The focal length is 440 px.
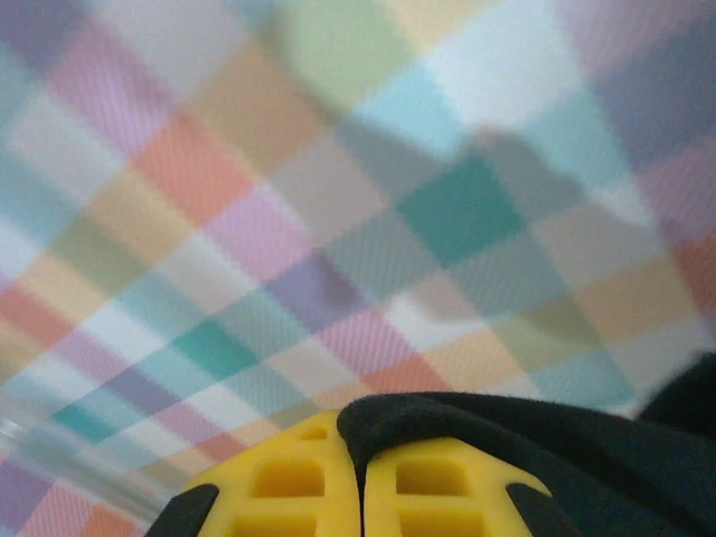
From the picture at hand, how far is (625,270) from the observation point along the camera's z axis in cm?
40.3

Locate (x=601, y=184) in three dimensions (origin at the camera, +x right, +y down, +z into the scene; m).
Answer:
(0.204, -0.071, 0.358)

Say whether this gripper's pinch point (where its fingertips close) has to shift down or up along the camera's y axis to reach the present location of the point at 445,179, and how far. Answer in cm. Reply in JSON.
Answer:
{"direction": "up", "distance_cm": 11.2}

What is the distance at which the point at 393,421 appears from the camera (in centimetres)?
7.5

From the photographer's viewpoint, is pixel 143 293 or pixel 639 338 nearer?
pixel 639 338

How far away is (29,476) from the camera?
74.3 cm

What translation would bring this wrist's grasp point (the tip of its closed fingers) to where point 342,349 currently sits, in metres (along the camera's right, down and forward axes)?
(-0.013, 0.059, 0.427)

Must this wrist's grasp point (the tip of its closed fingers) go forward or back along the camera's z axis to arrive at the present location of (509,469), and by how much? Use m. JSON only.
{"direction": "back", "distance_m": 0.028}

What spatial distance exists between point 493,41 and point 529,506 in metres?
0.324

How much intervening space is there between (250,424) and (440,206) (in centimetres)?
44.6

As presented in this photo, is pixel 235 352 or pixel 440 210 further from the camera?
pixel 235 352

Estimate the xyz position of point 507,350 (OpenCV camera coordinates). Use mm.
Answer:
(170, 89, 483)

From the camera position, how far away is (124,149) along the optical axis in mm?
396

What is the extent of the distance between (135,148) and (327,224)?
0.185 metres

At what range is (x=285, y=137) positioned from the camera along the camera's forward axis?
370 millimetres

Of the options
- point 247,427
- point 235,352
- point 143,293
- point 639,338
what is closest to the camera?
point 639,338

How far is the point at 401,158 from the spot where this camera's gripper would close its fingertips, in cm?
30.6

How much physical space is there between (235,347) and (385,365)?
7.34 inches

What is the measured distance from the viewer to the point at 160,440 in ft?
2.344

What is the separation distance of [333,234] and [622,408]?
0.398 meters

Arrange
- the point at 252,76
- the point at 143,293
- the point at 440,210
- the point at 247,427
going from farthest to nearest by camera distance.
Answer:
the point at 247,427
the point at 143,293
the point at 440,210
the point at 252,76

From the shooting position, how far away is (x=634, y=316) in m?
0.431

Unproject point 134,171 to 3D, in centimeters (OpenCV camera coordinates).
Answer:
(-20.4, -9.2, 40.9)

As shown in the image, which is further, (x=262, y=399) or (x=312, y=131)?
(x=262, y=399)

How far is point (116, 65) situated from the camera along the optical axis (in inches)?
13.78

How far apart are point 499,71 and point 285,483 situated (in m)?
0.326

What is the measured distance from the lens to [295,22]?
315 mm
